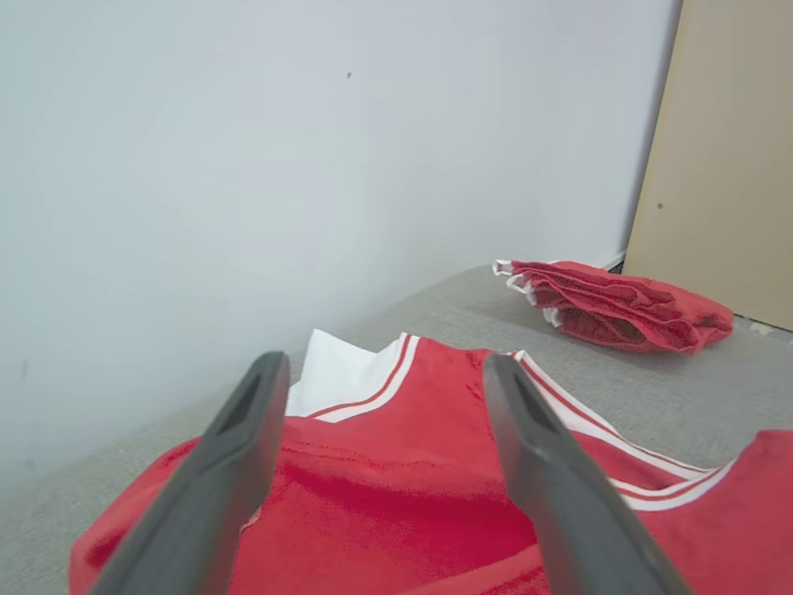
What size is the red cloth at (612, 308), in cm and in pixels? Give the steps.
Physical size ≈ 18.1 cm
Edge pixels: (511, 287), (728, 334)
Size in the image = √((728 - 511)² + (334 - 287)²) = 222 px
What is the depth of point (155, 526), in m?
0.066
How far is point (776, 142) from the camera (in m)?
1.004
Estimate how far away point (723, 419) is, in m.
0.315
